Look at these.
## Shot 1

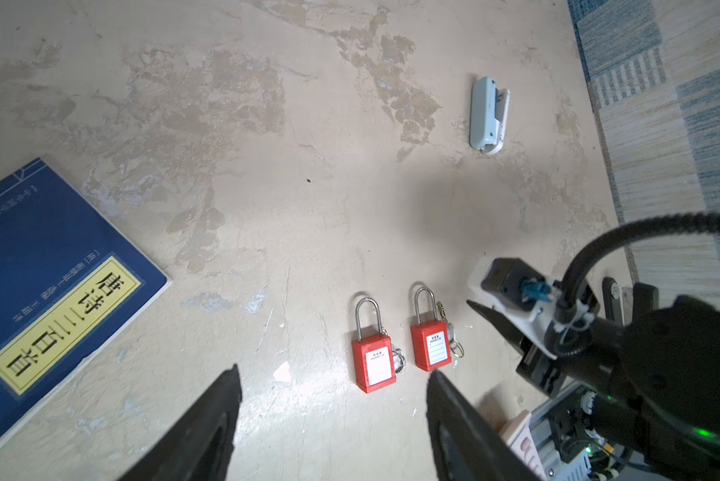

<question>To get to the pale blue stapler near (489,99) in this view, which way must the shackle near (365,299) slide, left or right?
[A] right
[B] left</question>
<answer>[A]</answer>
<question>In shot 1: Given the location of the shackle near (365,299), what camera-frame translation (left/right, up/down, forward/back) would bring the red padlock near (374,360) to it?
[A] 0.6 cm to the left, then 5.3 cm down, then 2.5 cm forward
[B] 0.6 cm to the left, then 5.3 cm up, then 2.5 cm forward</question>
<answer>[B]</answer>
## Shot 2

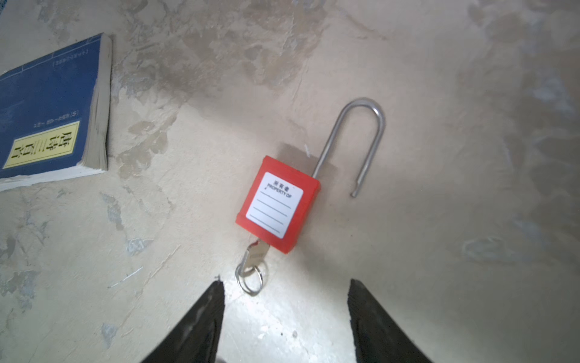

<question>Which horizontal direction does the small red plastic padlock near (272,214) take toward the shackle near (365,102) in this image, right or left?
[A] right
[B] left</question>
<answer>[A]</answer>
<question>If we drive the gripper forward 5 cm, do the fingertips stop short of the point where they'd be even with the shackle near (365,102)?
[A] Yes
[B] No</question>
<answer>[A]</answer>
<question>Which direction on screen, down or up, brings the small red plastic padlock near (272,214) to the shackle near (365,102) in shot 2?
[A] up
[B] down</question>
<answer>[A]</answer>
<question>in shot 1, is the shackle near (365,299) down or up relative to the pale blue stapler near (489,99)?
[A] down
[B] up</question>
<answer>[A]</answer>
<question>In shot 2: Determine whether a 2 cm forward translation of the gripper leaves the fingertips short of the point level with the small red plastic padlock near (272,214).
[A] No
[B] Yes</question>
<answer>[B]</answer>
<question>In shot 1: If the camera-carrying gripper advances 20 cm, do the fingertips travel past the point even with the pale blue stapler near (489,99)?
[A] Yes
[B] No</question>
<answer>[B]</answer>
